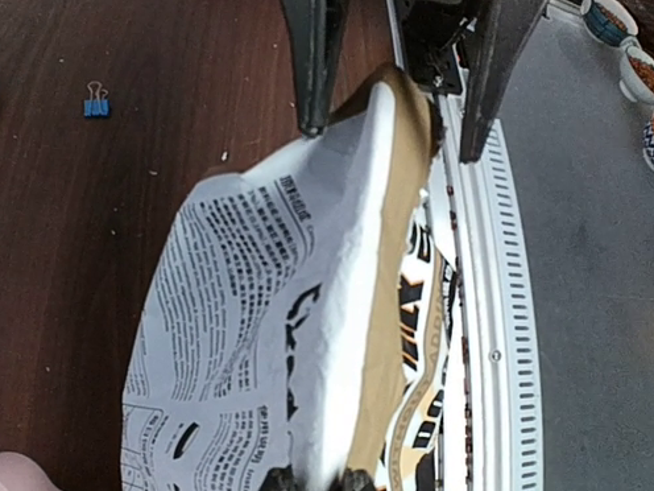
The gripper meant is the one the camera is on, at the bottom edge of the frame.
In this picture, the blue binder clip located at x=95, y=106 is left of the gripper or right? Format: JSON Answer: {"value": "left"}
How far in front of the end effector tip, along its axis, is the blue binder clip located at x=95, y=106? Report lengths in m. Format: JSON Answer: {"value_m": 0.353}
